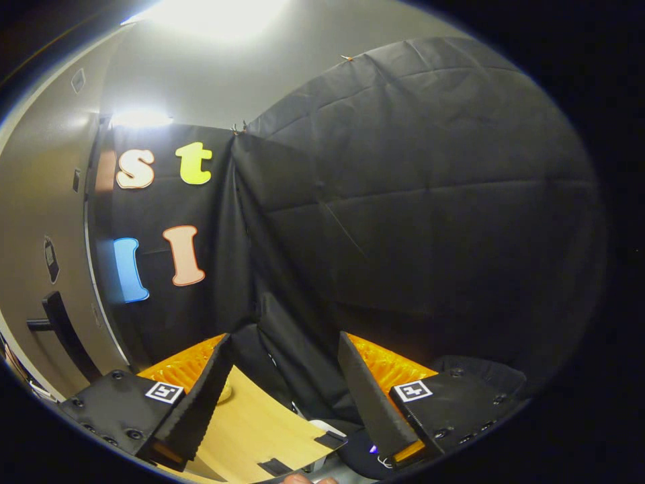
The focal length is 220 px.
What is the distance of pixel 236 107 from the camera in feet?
3.133

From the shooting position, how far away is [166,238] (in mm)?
644

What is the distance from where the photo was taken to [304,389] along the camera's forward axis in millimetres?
717

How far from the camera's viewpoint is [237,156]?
854mm

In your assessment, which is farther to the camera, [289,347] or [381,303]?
[289,347]

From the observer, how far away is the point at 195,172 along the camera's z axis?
75.1 cm

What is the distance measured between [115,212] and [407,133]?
3.145ft

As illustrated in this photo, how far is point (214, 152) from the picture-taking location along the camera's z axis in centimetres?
82.3

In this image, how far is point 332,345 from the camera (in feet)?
2.193

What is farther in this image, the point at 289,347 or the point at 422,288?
the point at 289,347

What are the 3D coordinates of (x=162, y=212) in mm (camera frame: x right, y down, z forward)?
(-597, -136, 638)

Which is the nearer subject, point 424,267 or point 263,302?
point 424,267

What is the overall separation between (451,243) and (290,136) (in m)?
0.622

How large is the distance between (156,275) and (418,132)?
3.153 feet

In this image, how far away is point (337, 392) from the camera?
2.162ft

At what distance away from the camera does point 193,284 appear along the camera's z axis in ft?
2.323

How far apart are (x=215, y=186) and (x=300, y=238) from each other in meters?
0.488

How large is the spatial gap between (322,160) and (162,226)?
63.5cm

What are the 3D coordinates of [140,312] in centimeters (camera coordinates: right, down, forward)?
(-63.9, 29.4, 52.3)

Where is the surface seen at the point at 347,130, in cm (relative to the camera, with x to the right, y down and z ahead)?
(8.3, -35.7, 53.2)

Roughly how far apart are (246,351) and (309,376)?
299 millimetres
